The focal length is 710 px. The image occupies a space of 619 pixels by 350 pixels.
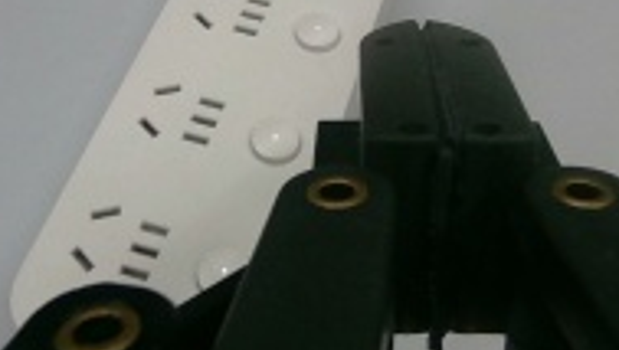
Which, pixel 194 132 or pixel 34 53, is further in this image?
pixel 34 53

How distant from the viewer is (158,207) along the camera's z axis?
20.3 centimetres

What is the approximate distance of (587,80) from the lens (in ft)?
0.86

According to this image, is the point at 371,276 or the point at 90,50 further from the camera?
the point at 90,50

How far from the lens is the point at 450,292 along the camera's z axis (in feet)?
0.29

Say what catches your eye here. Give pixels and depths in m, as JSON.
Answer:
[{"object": "power strip", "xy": [227, 73], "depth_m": 0.225}]

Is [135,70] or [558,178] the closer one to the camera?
[558,178]

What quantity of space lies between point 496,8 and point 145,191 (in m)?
0.16

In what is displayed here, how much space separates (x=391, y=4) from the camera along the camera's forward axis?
26.5 cm

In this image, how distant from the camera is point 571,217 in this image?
7.2 centimetres

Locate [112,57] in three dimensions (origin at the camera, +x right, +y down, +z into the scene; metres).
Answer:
(-0.071, -0.044, 0.265)

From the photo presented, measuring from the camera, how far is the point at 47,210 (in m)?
0.24

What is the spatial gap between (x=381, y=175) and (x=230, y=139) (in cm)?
13.9

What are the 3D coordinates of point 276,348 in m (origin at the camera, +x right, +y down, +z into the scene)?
(-0.002, 0.014, 0.059)

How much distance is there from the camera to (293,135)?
21.3cm

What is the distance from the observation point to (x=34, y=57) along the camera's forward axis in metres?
0.27

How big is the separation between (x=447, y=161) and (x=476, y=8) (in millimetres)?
213

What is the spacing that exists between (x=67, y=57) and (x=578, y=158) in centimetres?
18.8
